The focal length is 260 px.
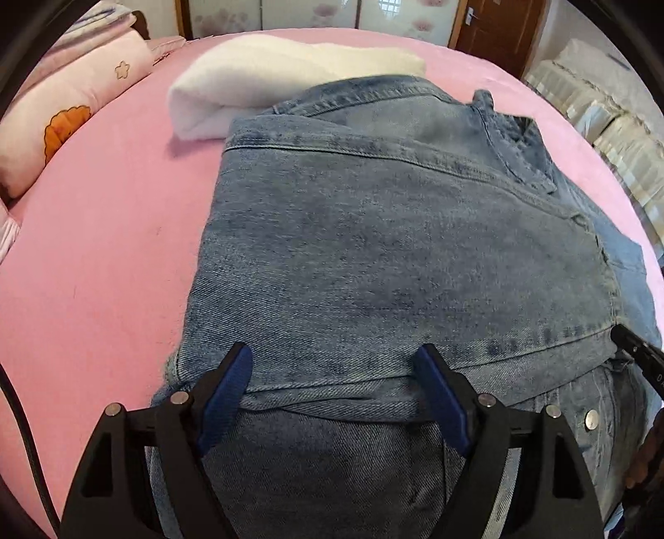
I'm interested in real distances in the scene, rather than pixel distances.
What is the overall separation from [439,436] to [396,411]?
2.9 centimetres

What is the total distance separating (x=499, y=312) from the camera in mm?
122

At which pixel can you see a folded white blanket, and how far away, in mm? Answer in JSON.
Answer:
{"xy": [257, 74], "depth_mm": 159}

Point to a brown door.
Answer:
(498, 29)

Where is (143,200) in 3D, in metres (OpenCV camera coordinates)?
(-0.158, -0.069, 0.166)

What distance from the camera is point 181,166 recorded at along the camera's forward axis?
0.188 metres

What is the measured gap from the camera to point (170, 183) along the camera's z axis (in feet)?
0.577

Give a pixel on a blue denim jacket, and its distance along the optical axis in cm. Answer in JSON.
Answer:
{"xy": [394, 248], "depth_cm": 13.9}

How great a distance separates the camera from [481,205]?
0.150 m

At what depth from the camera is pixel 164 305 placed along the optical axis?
0.410 feet

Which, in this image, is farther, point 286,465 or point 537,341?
point 537,341

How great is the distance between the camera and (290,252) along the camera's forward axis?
5.31 inches

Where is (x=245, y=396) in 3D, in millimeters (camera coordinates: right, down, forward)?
(-38, 51, 101)

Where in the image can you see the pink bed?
(103, 248)

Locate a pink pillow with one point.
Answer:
(62, 116)

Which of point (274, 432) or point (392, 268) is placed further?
point (392, 268)

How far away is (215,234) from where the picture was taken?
5.49 inches

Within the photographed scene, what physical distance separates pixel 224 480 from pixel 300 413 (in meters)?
0.053

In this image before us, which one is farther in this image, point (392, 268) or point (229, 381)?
point (392, 268)

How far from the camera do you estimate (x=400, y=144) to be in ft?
0.538

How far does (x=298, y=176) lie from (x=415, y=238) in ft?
0.276

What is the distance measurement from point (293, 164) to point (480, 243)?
132 millimetres
